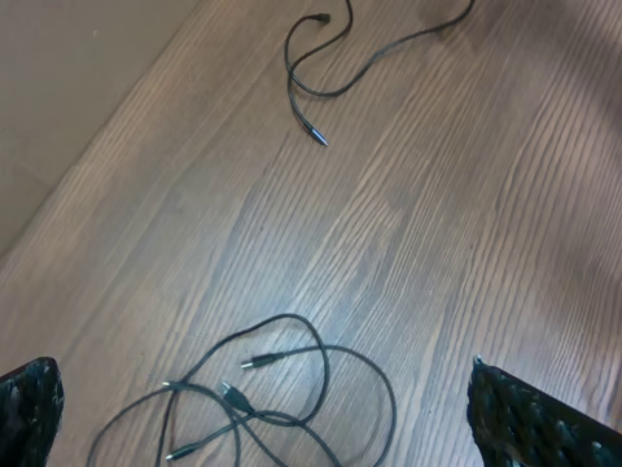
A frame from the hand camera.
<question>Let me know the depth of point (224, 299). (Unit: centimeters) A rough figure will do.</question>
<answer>It's roughly 51 centimeters from the lens.</answer>
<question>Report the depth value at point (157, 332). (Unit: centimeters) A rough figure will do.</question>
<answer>I'd say 50 centimeters.</answer>
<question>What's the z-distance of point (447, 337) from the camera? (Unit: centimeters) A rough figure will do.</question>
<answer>50 centimeters or so.</answer>
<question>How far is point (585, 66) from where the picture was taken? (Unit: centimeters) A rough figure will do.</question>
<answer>Maybe 62 centimeters.</answer>
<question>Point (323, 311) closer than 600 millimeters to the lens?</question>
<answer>Yes.</answer>
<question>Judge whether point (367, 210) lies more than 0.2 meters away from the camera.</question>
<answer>Yes.</answer>
